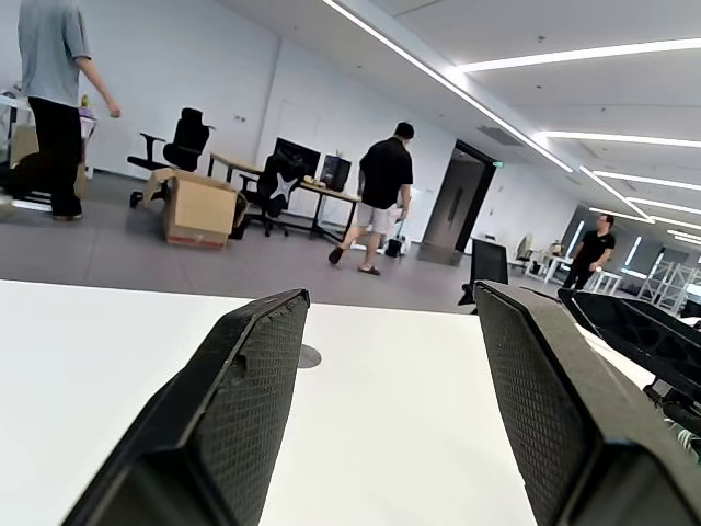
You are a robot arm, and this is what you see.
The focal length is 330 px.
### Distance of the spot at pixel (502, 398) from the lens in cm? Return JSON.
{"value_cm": 7.9}

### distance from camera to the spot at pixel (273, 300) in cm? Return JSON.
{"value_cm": 8.8}

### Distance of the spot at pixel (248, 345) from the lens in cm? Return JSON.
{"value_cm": 6.5}

